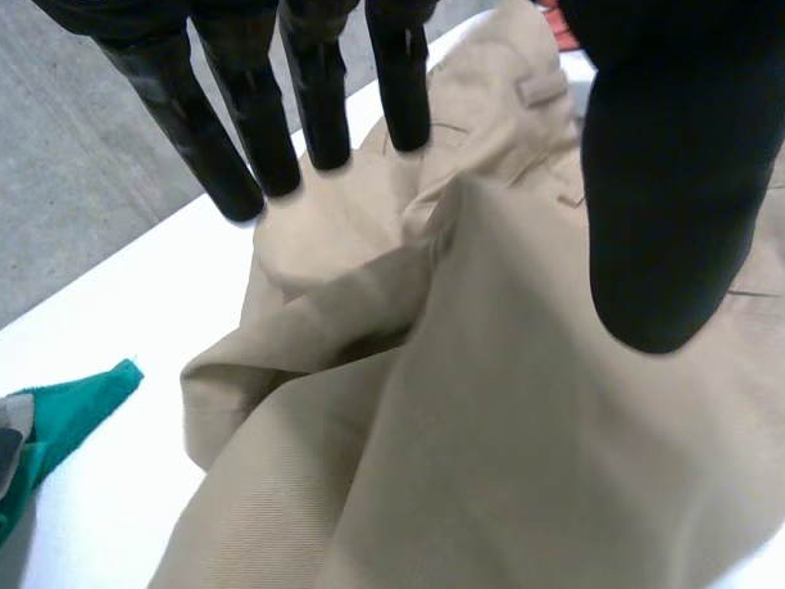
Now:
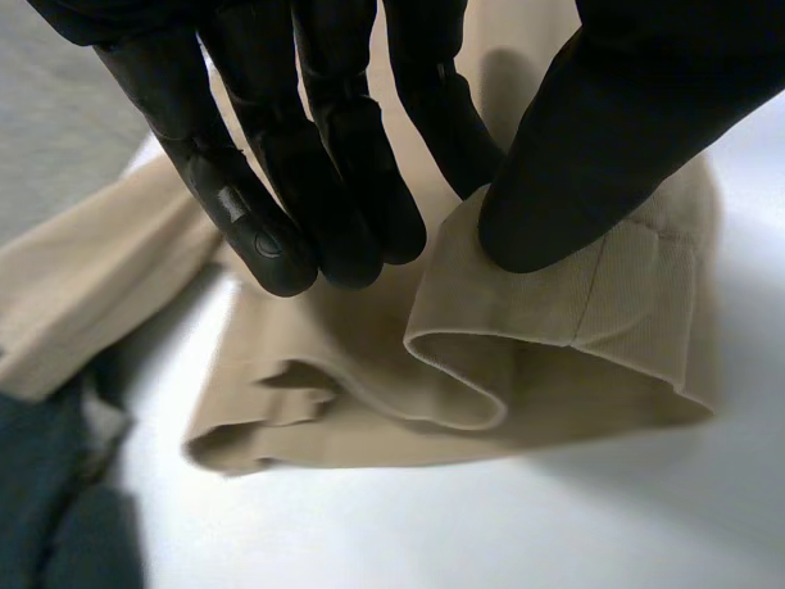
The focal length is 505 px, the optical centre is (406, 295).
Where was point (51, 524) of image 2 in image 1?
out of view
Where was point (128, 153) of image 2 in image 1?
[140, 227]
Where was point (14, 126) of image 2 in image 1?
[36, 172]
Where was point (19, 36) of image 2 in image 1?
[83, 96]
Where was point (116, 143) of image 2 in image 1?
[131, 214]
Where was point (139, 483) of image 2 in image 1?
out of view
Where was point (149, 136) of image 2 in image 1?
[167, 217]
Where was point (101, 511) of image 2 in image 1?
out of view
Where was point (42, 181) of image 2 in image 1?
[39, 230]
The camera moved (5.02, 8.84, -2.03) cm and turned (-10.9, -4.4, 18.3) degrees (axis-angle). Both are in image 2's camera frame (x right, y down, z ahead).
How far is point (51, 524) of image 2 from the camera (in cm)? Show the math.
Match in image 1: out of view, so can't triangulate
Depth by eye: about 22.3 cm
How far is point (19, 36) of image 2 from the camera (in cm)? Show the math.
Match in image 1: (83, 96)
Lens distortion: small
With the camera's turn undone = (83, 96) rotated by (10.9, 4.4, -18.3) degrees = (52, 104)
Shift in y = 104 - 36 = 68 px
Pixels from centre = 104 - 295 = -191 px
Depth = (focal length * move down - pixels from centre * move ahead) / shift = (505 * 8.84 - (-191) * (-2.03)) / 68 = (4464.2 - 387.73) / 68 = 4076.47 / 68 = 59.9 cm
